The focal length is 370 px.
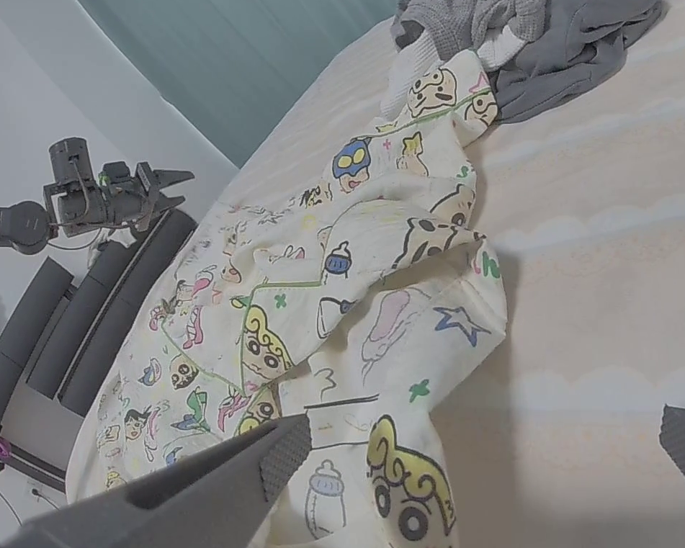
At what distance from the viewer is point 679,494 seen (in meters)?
0.066

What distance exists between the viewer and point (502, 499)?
0.107 m

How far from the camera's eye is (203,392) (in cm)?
31.5

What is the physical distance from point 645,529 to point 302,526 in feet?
0.477

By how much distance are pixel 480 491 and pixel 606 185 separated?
143 mm

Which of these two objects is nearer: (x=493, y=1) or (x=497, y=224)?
(x=497, y=224)

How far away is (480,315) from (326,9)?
1661 mm

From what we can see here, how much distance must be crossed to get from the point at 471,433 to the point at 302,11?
5.763ft

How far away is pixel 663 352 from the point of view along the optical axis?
0.089m

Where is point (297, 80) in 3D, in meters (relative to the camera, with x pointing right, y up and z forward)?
(-0.263, 0.927, 1.743)

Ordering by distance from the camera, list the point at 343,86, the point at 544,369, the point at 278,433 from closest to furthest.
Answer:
the point at 278,433 < the point at 544,369 < the point at 343,86

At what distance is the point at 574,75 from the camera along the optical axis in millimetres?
184

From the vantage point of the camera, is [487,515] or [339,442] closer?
[487,515]

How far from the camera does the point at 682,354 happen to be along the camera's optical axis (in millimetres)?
84

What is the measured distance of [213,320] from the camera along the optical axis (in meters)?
0.338

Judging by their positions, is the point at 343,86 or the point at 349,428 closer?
the point at 349,428

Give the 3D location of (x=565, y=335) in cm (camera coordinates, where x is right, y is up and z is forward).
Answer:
(8.1, -2.5, 12.1)

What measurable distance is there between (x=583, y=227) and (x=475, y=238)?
0.050 meters

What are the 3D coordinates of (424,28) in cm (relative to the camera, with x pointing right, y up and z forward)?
(5.5, 20.1, 26.4)

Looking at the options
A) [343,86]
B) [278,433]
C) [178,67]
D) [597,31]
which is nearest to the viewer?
[278,433]

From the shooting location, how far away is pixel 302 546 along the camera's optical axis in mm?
154

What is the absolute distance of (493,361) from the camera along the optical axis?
139 mm

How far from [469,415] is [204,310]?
0.901 feet
